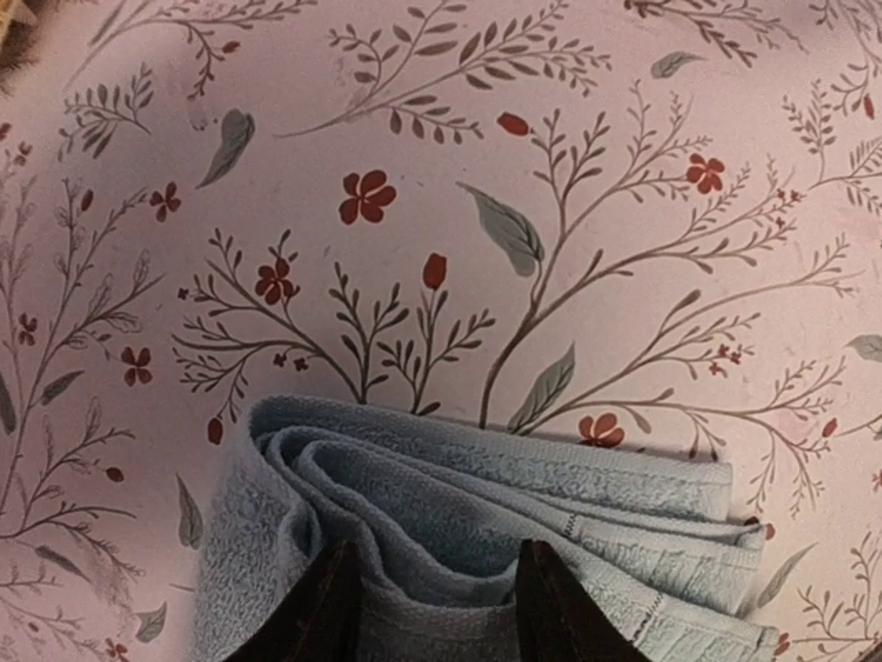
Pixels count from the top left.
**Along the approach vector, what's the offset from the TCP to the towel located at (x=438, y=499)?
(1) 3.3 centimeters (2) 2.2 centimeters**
(2)

